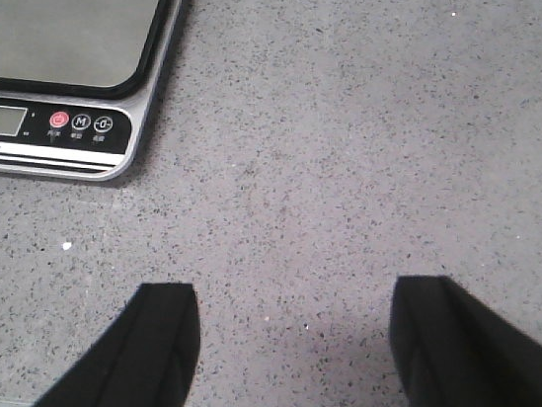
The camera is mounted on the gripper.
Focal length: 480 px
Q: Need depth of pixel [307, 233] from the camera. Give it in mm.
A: 300
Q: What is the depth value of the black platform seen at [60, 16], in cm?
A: 33.7
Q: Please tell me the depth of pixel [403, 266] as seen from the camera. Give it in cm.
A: 28.9
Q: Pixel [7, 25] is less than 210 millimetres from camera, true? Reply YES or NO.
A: NO.
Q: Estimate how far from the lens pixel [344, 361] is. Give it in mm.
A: 267
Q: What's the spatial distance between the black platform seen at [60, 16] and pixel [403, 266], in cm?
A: 28.2
